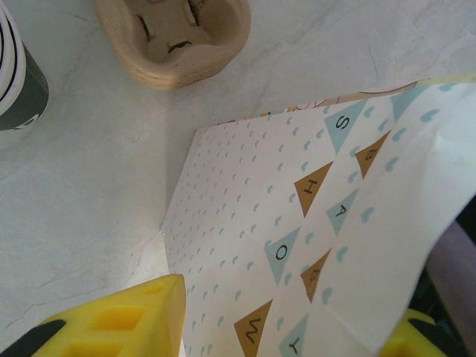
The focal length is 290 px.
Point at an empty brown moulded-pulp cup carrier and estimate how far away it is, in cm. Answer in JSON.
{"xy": [174, 36], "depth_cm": 24.6}
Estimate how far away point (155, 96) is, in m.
0.281
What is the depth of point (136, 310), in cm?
6.9
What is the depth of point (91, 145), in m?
0.266
